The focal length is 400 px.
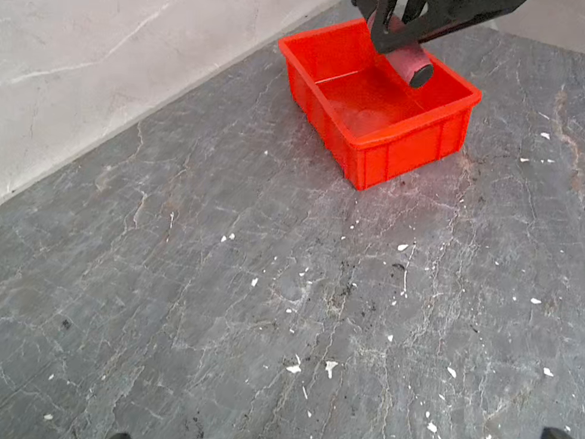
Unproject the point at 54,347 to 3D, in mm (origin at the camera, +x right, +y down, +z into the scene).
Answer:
(-172, 89, 313)

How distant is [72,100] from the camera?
479 mm

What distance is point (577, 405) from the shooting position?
22.6 centimetres

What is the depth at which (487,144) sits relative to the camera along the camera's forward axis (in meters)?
0.399

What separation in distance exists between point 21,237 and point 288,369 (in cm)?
29.1

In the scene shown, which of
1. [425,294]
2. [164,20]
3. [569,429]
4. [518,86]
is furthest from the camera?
[164,20]

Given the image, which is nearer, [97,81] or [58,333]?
[58,333]

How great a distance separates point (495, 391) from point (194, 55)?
521mm

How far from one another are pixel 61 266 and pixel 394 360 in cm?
29.1

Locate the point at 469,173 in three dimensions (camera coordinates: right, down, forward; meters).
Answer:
(0.174, -0.041, 0.374)

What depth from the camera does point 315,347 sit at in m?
0.279

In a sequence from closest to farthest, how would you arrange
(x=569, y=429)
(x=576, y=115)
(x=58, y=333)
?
1. (x=569, y=429)
2. (x=58, y=333)
3. (x=576, y=115)

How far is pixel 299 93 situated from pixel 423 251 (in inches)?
8.86

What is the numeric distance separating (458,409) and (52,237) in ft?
1.222

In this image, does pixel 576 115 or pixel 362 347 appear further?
pixel 576 115

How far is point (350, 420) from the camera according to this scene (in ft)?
0.795

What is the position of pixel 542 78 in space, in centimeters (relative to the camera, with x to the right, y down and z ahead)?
(31.1, -16.3, 47.0)

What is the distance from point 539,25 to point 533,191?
317mm

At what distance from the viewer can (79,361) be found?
302mm

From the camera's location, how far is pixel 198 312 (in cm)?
31.4

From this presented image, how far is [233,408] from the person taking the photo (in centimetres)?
26.0

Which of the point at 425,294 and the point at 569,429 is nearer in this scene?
the point at 569,429

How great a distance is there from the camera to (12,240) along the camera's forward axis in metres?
0.402
